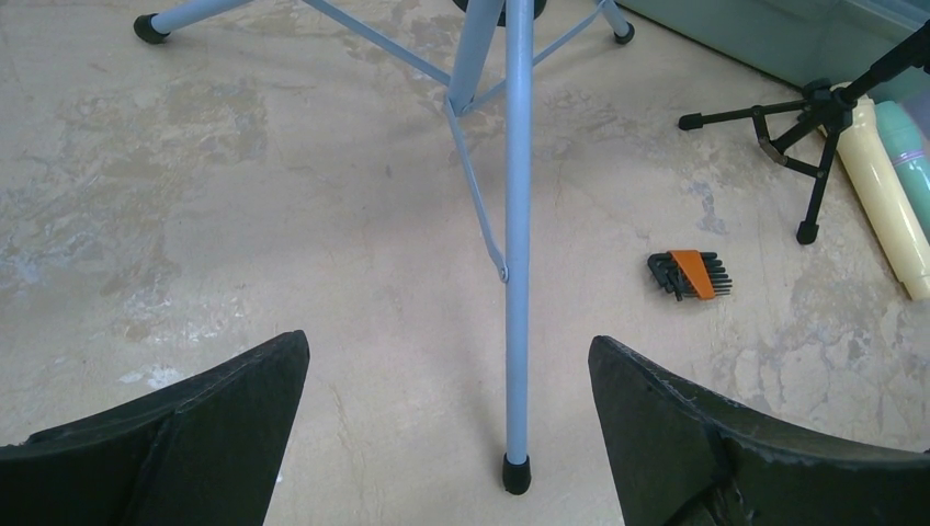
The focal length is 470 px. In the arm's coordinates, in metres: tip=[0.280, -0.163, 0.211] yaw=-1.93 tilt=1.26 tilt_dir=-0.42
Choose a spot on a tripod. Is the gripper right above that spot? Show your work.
Tripod: pixel (825, 104)
Going straight down, the gripper lands at: (404, 414)
Gap right in the picture ≈ 0.340 m
Gap up in the picture ≈ 0.257 m
Picture right, in the arm's axes = (cos(yaw), sin(yaw)) = (cos(-1.93), sin(-1.93)) = (-0.352, -0.936)
Picture up, in the arm's axes = (-sin(yaw), cos(yaw)) = (0.936, -0.352)
Move = gap right × picture right + gap up × picture up = 0.340 × (-0.352, -0.936) + 0.257 × (0.936, -0.352) = (0.121, -0.409) m
Goal = tip + move = (0.280, -0.163) + (0.121, -0.409) = (0.401, -0.572) m
Length of the move = √(0.121² + (-0.409)²) = 0.427 m
Lined up (within 0.02 m)? 0.427 ≥ 0.02, so no
